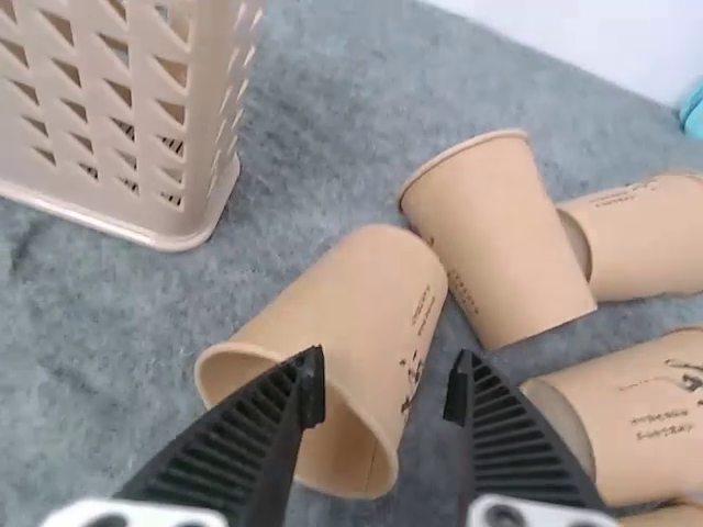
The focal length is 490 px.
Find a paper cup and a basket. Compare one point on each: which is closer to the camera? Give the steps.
Paper cup: at (477, 202), depth ≈ 21.7 cm
Basket: at (123, 90), depth ≈ 15.6 cm
Compare the depths: 15.6 < 21.7
Answer: basket
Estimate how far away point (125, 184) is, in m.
0.197
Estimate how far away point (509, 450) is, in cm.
8.9
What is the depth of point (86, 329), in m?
0.192
